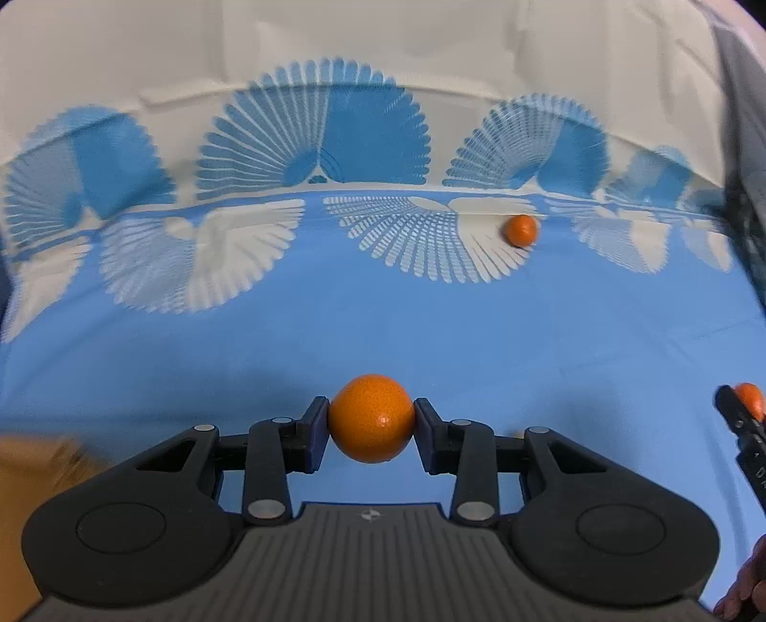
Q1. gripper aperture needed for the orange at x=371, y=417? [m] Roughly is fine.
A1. Probably around 0.03 m.

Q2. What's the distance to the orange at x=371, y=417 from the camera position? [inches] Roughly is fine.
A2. Its depth is about 5 in.

